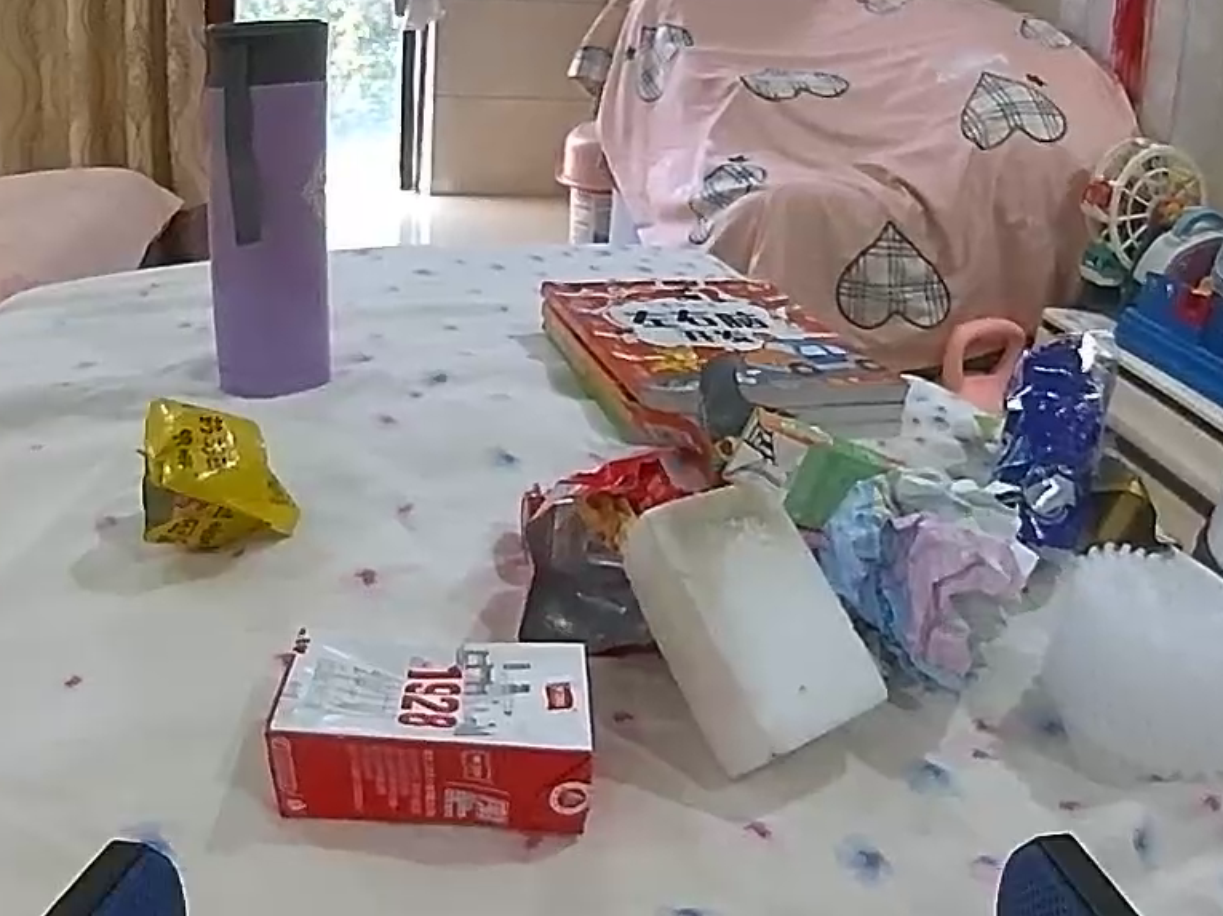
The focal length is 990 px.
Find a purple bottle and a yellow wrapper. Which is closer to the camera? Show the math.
Purple bottle: at (262, 71), depth ≈ 41.2 cm
Yellow wrapper: at (210, 489), depth ≈ 34.8 cm
Comparison: 34.8 < 41.2
Closer to the camera: yellow wrapper
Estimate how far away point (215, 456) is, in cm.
35.3
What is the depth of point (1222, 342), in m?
1.164
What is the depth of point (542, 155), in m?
3.540
